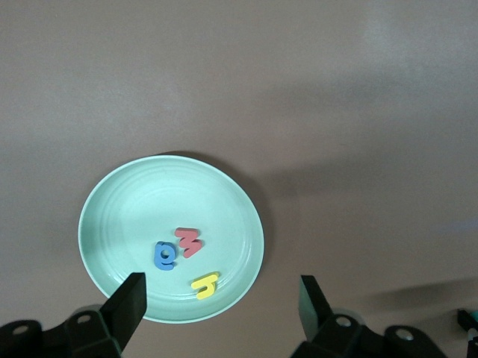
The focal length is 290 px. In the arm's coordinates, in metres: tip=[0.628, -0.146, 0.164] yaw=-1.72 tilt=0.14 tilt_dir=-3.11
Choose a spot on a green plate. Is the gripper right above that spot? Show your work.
Green plate: pixel (111, 215)
Going straight down, the gripper lands at: (227, 205)
Offset right in the picture ≈ -0.130 m
Offset up in the picture ≈ -0.008 m
Picture right, in the arm's axes = (cos(yaw), sin(yaw)) = (cos(-1.72), sin(-1.72)) = (-0.149, -0.989)
Picture up, in the arm's axes = (-sin(yaw), cos(yaw)) = (0.989, -0.149)
Move = offset right · picture right + offset up · picture up = -0.130 · (-0.149, -0.989) + (-0.008) · (0.989, -0.149) = (0.011, 0.130) m
Target = tip + move = (0.628, -0.146) + (0.011, 0.130) = (0.639, -0.016) m
Distance to move = √(0.011² + 0.130²) = 0.130 m
Lined up (within 0.02 m)? 0.130 ≥ 0.02, so no
